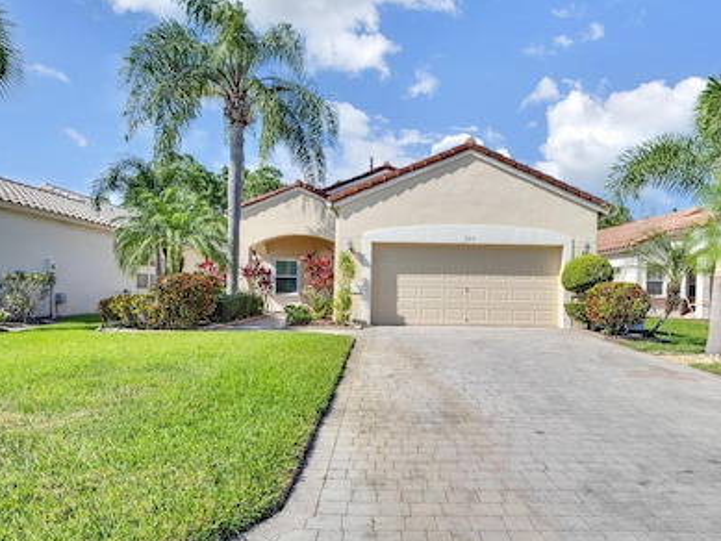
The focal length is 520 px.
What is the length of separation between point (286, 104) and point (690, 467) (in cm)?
1437

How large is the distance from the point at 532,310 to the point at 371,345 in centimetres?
640

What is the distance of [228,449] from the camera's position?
14.9ft

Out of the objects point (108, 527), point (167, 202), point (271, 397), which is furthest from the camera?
point (167, 202)

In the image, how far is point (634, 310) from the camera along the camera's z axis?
12.6 metres

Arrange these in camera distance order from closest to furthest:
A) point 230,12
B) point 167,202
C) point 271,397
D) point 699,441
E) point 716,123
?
1. point 699,441
2. point 271,397
3. point 716,123
4. point 230,12
5. point 167,202

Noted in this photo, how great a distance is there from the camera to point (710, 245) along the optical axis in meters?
9.36

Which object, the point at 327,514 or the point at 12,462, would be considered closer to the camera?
the point at 327,514

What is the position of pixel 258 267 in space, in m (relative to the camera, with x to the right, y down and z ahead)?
(-3.82, -0.05, 20.22)

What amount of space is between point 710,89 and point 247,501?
12.3 meters

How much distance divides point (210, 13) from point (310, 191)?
6.97 meters

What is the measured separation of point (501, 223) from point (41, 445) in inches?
518

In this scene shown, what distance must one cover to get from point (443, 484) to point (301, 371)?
13.6 ft

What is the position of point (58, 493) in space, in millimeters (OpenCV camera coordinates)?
(-2088, 1562, 3681)

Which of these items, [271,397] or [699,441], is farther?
[271,397]

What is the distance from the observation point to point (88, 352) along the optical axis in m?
9.52

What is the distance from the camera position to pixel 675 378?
8.32 meters

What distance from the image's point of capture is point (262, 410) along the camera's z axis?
227 inches

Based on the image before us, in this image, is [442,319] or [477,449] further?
[442,319]

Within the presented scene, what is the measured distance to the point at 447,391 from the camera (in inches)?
290

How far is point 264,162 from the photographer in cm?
1620

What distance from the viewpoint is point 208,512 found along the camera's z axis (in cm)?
338

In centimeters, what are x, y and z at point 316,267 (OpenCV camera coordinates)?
(-140, -5, 1712)
